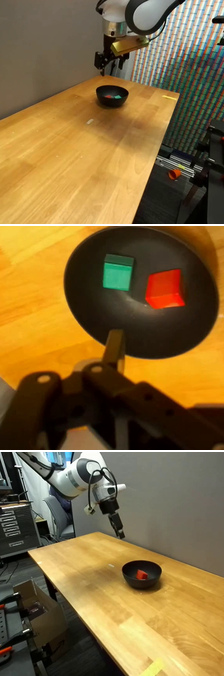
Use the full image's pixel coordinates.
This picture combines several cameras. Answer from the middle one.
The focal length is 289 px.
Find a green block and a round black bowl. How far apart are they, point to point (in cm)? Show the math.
Green block: pixel (118, 275), depth ≈ 34.8 cm
Round black bowl: pixel (154, 333), depth ≈ 38.1 cm
Gap across the image ≈ 8.5 cm
Depth gap = 38.1 - 34.8 = 3.3 cm
Straight-line distance = sqrt(gap across the image^2 + depth gap^2) = sqrt(8.5^2 + 3.3^2) = 9.1 cm
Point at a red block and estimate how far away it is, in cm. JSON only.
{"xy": [164, 288], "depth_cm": 33.4}
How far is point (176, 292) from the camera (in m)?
0.324
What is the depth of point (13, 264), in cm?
40.1
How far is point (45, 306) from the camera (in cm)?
43.7
